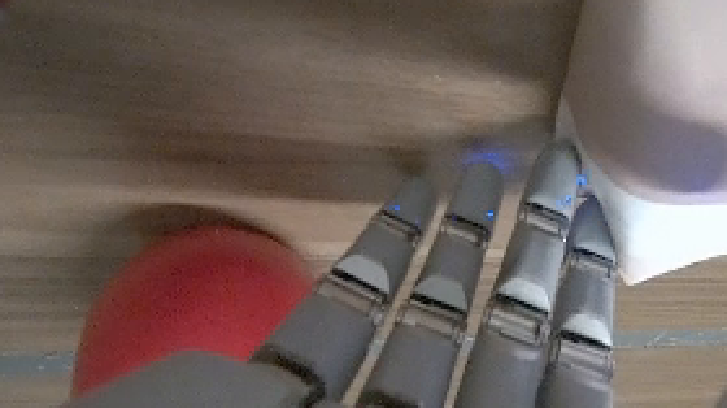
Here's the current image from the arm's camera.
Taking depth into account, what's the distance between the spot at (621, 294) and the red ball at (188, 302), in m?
0.186 metres
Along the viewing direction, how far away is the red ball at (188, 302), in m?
0.179 metres
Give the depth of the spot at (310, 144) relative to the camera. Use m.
0.184 metres
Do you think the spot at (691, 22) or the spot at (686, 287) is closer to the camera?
the spot at (691, 22)
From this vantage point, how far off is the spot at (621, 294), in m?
0.257 metres
